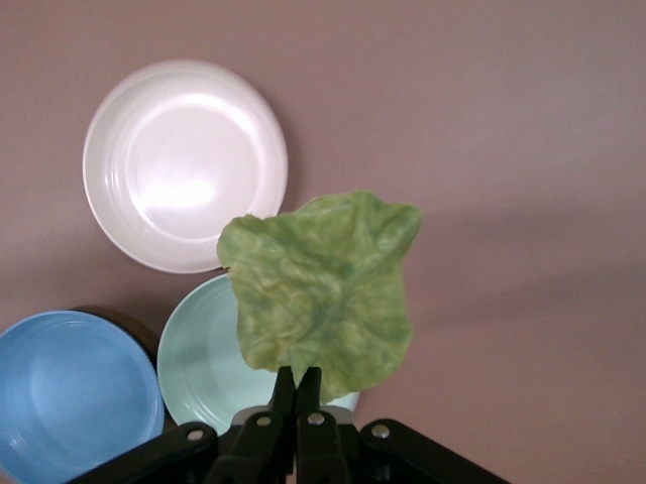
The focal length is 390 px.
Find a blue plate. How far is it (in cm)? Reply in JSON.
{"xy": [82, 402], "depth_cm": 40.7}
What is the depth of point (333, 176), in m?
0.384
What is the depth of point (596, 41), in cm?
36.5
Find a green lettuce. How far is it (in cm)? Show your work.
Pixel: (315, 271)
Endpoints: (312, 201), (357, 390)
Apparent span = √((357 − 312)² + (390 − 201)²) = 194 px
Real span ≈ 7.9 cm
Depth = focal length × real span ÷ apparent span = 390 × 7.9 ÷ 194 = 15.9 cm
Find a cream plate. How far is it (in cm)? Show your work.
Pixel: (185, 153)
Endpoints: (106, 233), (258, 92)
Apparent span = √((258 − 106)² + (233 − 92)²) = 207 px
Real span ≈ 19.8 cm
Depth = focal length × real span ÷ apparent span = 390 × 19.8 ÷ 207 = 37.3 cm
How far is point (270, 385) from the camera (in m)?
0.396
